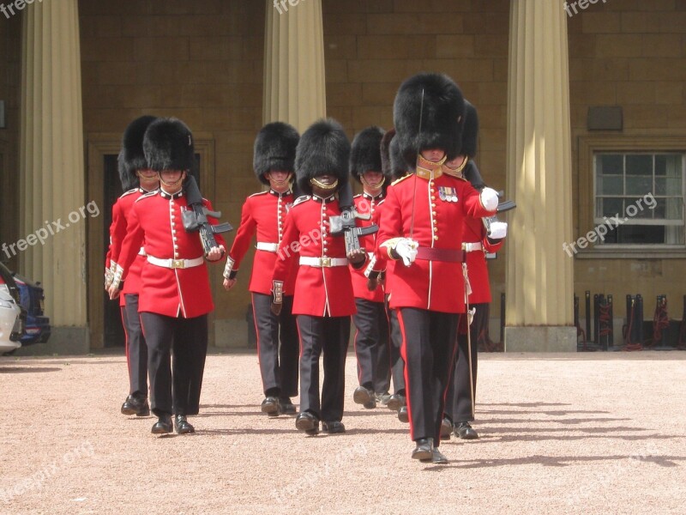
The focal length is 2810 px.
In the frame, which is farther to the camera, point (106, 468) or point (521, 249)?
point (521, 249)

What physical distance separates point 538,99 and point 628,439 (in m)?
18.6

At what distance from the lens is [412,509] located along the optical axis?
12.2 m

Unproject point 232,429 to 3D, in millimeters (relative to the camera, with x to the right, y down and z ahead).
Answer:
(-712, 1111, 18125)

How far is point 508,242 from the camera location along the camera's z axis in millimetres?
36750

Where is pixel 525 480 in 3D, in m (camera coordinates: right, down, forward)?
(0.89, 1.09, 13.70)

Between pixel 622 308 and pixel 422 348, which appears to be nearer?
pixel 422 348

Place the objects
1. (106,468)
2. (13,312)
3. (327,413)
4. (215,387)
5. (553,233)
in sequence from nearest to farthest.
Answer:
(106,468), (327,413), (215,387), (13,312), (553,233)

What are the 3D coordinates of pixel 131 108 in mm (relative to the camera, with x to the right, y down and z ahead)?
(-3152, -2219, 41844)

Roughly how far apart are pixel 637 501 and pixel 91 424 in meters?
6.98

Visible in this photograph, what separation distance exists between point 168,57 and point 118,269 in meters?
23.2

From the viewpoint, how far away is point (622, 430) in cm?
1769

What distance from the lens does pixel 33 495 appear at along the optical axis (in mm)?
13148

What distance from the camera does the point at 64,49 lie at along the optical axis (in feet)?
118

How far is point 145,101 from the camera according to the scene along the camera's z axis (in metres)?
41.8

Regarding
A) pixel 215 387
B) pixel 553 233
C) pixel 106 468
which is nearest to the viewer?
pixel 106 468

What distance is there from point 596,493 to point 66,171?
23.5 metres

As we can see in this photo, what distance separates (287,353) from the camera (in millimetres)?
20156

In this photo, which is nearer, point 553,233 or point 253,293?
point 253,293

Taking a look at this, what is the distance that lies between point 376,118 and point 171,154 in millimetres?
24111

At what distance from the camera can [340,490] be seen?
43.4 ft

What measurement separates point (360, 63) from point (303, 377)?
2493 centimetres

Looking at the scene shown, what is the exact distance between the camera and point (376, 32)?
4219 cm
